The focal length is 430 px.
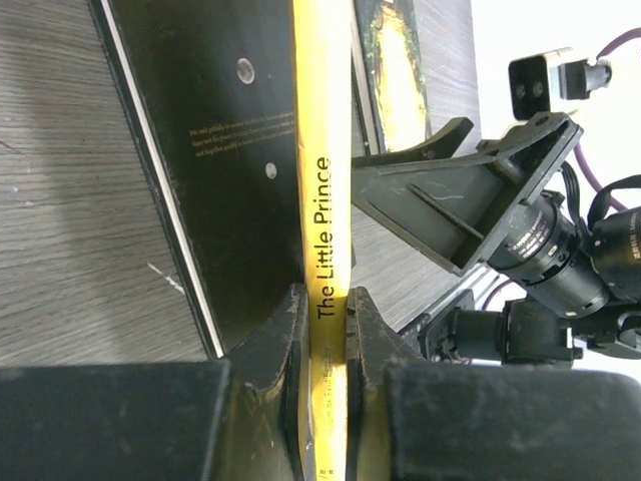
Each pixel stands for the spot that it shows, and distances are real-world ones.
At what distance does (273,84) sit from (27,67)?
0.435 feet

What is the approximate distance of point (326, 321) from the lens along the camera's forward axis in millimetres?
132

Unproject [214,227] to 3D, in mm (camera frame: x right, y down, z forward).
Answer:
(-55, -7, 228)

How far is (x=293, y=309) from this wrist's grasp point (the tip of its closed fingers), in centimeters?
3.5

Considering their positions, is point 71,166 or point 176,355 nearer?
point 71,166

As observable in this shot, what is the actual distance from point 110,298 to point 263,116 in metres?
0.13

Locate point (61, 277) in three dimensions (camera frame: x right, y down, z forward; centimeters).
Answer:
(-10.7, 1.5, 18.1)

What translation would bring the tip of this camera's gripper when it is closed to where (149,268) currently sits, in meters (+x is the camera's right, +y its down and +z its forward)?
(-0.085, -0.005, 0.066)

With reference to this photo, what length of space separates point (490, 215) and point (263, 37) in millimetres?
171

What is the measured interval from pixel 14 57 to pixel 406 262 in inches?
14.80

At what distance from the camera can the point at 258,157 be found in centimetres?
25.5

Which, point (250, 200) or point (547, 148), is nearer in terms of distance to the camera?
point (547, 148)

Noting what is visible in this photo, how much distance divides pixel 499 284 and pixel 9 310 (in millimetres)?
761

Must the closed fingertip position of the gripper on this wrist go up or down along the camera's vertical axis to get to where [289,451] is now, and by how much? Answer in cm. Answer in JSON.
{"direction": "down", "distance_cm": 2.1}

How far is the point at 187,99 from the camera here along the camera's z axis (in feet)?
0.71

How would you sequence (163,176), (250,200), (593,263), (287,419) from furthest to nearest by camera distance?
(593,263), (250,200), (163,176), (287,419)

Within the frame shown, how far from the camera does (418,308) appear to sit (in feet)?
1.60

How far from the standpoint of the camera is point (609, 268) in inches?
10.21

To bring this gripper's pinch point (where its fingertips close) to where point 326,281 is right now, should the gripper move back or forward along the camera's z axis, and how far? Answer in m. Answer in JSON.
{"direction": "back", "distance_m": 0.021}

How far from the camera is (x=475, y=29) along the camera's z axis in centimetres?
74.9

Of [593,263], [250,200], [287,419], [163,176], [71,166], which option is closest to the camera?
[287,419]

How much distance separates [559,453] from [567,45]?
818mm

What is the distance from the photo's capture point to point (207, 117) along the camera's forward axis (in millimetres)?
226

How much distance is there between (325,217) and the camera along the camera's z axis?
123 mm

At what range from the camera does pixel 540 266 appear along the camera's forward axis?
0.892ft

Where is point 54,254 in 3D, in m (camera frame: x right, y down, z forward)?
(-0.109, 0.006, 0.180)
